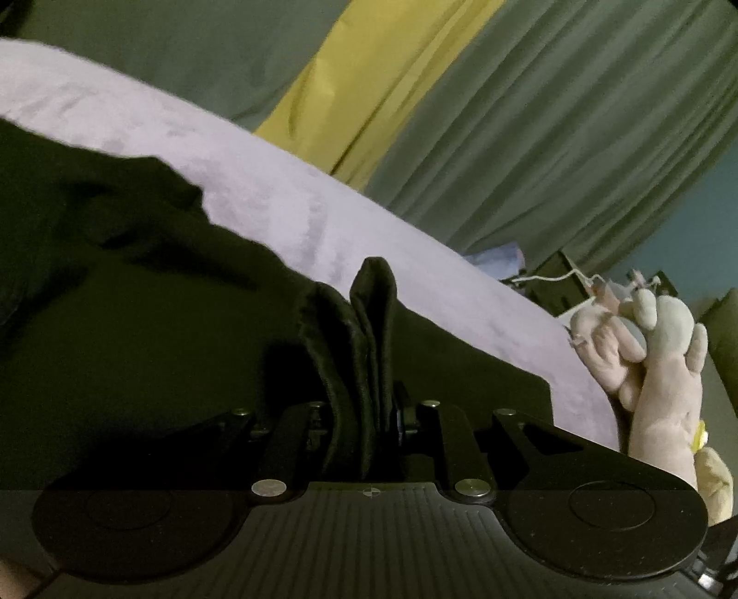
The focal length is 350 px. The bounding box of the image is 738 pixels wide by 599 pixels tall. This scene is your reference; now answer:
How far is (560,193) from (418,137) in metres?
0.604

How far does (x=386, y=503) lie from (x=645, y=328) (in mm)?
685

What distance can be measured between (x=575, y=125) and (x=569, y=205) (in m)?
0.343

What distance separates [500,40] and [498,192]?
0.543m

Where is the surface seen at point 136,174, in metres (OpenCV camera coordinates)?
(-0.151, -0.082, 0.178)

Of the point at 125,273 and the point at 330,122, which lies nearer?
the point at 125,273

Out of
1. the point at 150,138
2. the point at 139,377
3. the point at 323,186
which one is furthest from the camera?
the point at 323,186

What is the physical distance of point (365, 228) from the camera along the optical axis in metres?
0.370

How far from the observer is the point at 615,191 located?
1.076 metres

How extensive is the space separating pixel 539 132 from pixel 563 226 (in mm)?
451

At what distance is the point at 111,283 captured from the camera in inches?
5.97

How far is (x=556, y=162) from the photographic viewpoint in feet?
3.309

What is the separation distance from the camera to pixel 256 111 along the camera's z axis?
2.556ft

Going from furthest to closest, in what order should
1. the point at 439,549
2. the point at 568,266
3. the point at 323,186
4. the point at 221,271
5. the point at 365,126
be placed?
the point at 568,266 → the point at 365,126 → the point at 323,186 → the point at 221,271 → the point at 439,549

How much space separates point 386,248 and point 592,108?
104.7cm

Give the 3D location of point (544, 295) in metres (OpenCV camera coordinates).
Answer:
(0.707, -0.021, 1.256)

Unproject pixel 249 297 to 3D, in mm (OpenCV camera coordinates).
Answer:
(-72, -1, 202)

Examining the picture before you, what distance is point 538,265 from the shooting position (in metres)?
1.357

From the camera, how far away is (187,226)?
7.24 inches

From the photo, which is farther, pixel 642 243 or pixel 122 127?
pixel 642 243

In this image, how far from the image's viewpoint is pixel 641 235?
1231 millimetres

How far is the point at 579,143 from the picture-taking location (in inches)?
37.11
